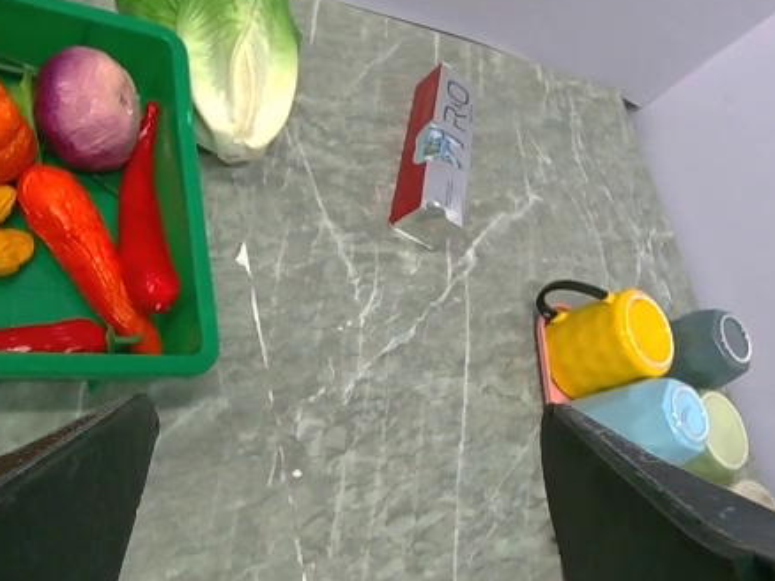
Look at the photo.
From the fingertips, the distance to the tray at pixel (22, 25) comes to 40.3cm.
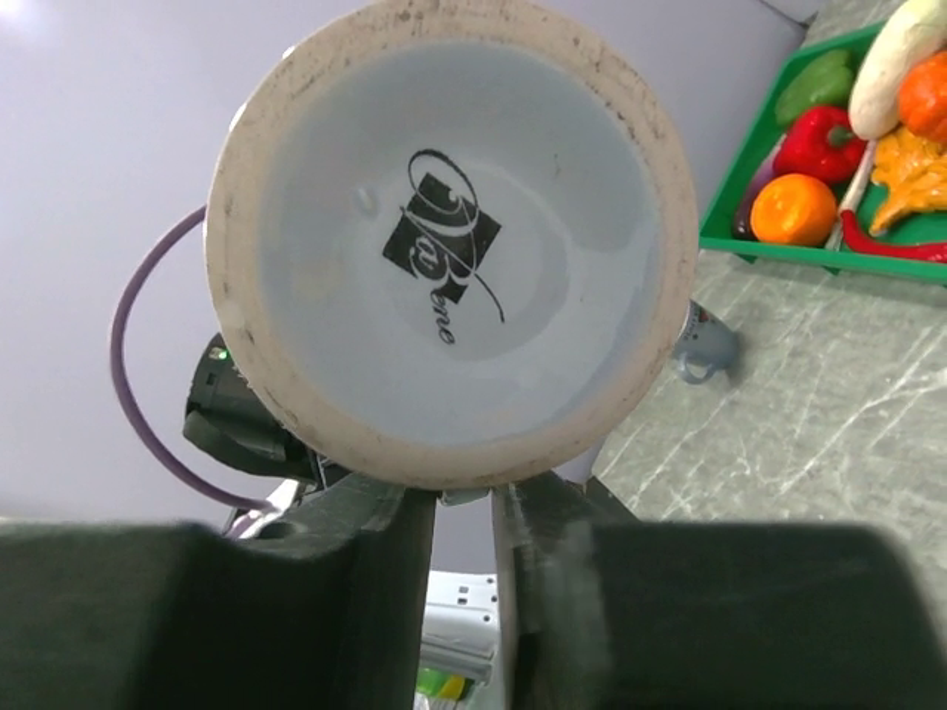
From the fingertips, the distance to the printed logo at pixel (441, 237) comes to 6.7cm.
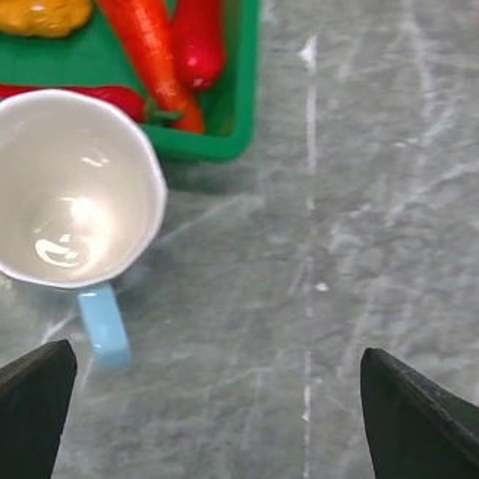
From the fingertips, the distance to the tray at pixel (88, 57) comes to 26.8cm.
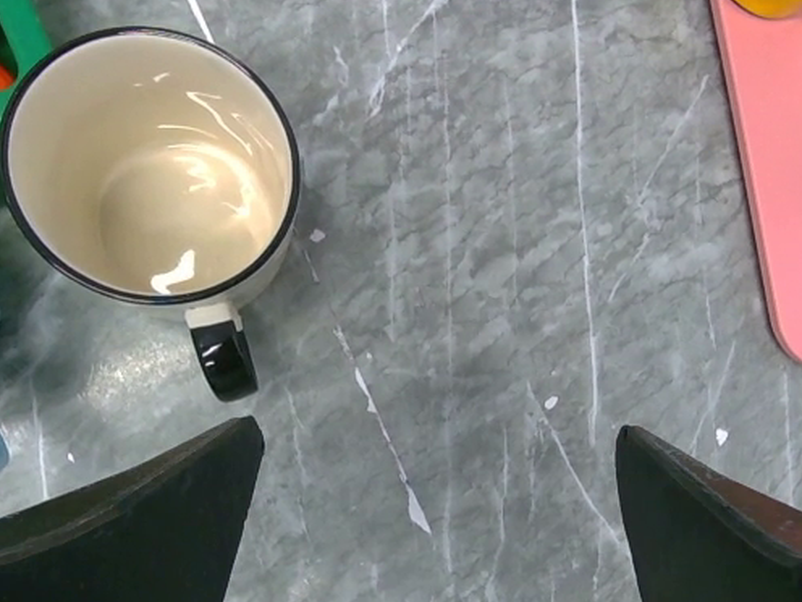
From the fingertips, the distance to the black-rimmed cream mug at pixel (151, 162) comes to 20.6cm.
